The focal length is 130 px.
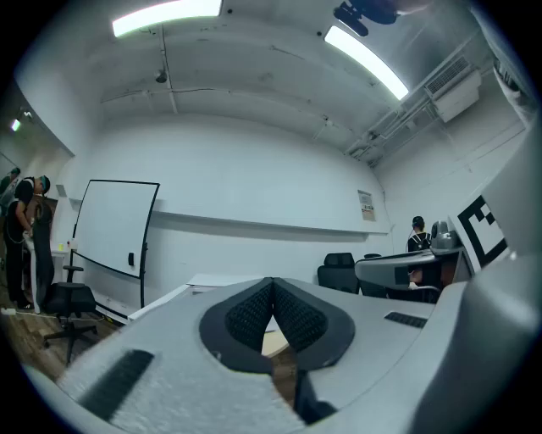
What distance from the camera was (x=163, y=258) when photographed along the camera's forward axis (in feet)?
3.463

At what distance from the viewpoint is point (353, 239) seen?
1768mm

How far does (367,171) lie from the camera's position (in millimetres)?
2281

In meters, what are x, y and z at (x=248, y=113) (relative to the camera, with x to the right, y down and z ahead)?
(-0.333, -1.508, 1.575)

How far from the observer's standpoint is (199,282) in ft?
1.698

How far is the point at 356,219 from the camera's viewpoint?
5.736 feet

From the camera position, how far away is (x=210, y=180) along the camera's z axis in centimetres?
128.2

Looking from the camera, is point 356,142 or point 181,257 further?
point 356,142

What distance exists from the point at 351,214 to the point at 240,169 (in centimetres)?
169.7

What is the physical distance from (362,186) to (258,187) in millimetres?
1940

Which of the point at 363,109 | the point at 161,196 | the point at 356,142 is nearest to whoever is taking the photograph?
the point at 161,196

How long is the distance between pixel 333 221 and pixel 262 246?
0.980 metres

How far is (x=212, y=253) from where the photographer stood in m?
1.226

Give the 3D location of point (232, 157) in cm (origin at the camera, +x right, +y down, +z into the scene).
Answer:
(-46.7, -70.4, 143.2)

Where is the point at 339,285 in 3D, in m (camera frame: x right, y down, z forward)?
(0.714, 0.735, 1.153)

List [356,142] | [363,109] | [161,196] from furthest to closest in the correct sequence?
[356,142]
[363,109]
[161,196]

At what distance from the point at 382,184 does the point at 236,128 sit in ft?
10.026

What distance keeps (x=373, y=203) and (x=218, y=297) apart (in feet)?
9.079

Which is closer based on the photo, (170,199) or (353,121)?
(170,199)

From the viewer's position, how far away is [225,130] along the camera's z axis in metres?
1.520

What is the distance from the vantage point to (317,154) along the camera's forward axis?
74.20 inches

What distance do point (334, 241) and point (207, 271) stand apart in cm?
161.0

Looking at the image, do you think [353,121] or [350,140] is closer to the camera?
[353,121]
